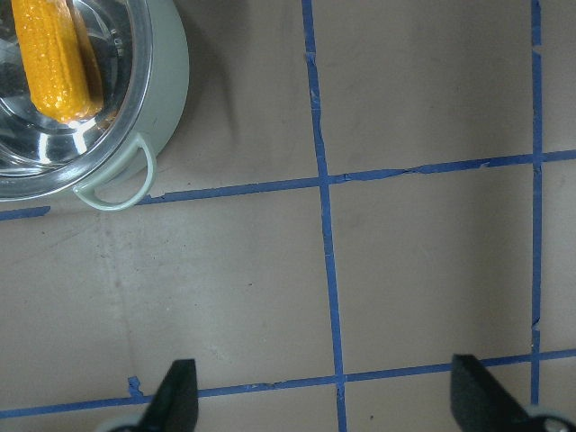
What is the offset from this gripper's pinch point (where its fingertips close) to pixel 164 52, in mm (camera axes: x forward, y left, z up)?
(166, 112, 186)

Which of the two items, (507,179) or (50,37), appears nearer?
(50,37)

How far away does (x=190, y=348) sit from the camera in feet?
1.59

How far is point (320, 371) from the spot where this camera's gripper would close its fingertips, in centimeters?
35.8

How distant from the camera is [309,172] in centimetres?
45.2

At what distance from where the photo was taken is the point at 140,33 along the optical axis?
302 mm

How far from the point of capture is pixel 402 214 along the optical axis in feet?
1.52

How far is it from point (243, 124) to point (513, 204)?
311 millimetres

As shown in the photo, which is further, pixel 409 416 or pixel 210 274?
pixel 409 416

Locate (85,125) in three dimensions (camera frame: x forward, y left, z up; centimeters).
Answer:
(39.7, 19.9, 8.4)

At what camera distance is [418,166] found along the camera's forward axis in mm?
453

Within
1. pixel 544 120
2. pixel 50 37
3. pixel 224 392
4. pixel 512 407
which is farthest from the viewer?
pixel 224 392

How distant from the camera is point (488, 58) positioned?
0.43 meters

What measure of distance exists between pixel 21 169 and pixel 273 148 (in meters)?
0.24

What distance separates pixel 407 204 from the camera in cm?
46.0

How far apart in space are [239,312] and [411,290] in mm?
199

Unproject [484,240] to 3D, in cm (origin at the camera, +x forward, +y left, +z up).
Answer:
(47.0, -21.6, -3.1)

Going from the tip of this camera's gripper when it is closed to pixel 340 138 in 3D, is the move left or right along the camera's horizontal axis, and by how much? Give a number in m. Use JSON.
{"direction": "right", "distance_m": 0.040}

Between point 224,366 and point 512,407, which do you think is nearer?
point 512,407

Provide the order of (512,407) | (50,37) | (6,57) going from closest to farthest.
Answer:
(512,407), (50,37), (6,57)

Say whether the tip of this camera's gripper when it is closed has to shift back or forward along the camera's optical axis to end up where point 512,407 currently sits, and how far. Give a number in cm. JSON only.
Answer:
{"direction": "back", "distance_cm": 4.9}

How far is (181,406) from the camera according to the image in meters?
0.13

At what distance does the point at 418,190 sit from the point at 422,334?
0.17 meters

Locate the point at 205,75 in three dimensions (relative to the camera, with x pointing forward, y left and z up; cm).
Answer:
(43.1, 9.1, 14.3)

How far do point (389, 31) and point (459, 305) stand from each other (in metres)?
0.31

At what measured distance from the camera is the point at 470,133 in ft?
1.47

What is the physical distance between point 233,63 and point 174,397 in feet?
1.23
